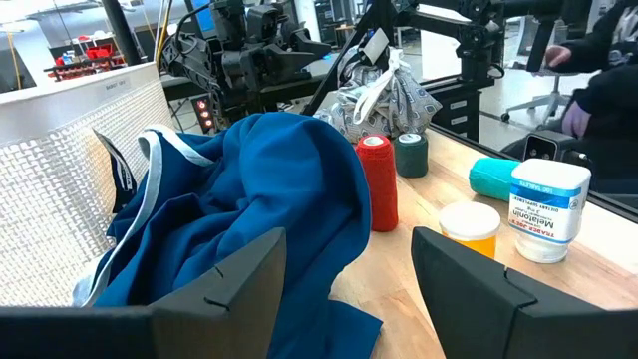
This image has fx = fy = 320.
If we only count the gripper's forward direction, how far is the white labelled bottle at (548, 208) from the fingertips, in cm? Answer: About 14.0 centimeters
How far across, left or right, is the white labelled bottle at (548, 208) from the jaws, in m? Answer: Right 0.173 meters
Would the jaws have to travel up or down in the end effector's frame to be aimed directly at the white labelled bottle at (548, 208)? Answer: Down
